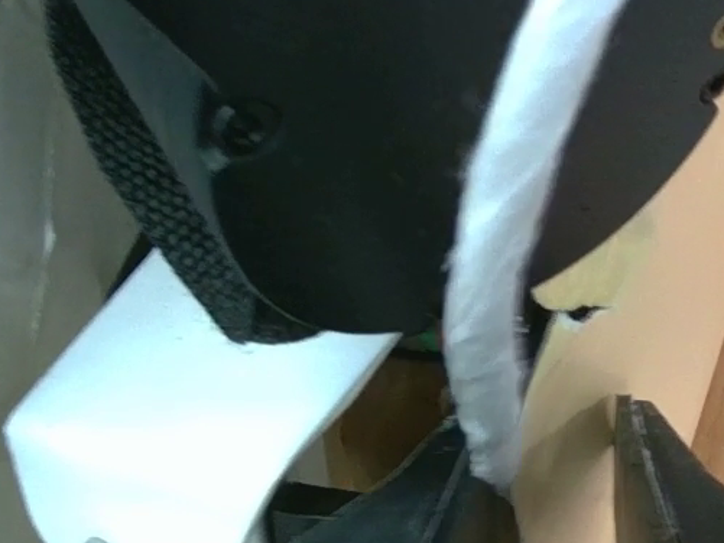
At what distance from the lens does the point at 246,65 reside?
98 mm

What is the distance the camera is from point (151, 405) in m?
0.18

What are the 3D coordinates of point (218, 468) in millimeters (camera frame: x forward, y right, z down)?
(173, -24, 35)

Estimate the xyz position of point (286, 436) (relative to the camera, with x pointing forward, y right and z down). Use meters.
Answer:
(0.170, -0.012, 0.029)

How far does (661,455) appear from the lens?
0.362 feet

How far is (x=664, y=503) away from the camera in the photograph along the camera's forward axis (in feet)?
0.31

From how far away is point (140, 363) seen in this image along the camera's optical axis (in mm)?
182

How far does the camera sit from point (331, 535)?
9.3 cm

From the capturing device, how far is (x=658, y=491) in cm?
9.8

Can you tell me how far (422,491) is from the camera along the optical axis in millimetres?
104

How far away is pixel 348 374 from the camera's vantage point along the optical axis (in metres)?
0.17

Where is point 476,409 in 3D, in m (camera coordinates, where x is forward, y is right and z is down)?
(0.122, 0.015, 0.018)
